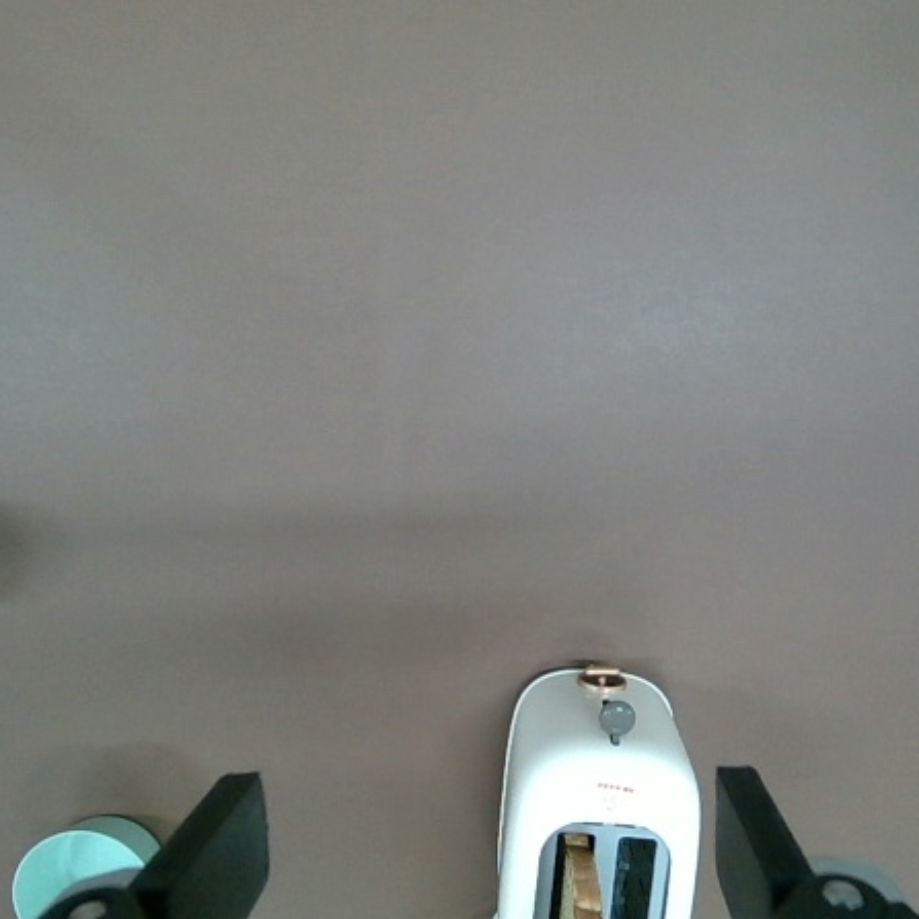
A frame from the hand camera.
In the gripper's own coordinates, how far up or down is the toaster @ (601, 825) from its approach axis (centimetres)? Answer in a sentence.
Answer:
The up/down offset of the toaster @ (601, 825) from the tool axis, in the tool frame, is 20.4 centimetres down.
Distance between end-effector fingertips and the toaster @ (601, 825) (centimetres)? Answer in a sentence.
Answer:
The straight-line distance between the gripper tips and the toaster @ (601, 825) is 40.8 centimetres.
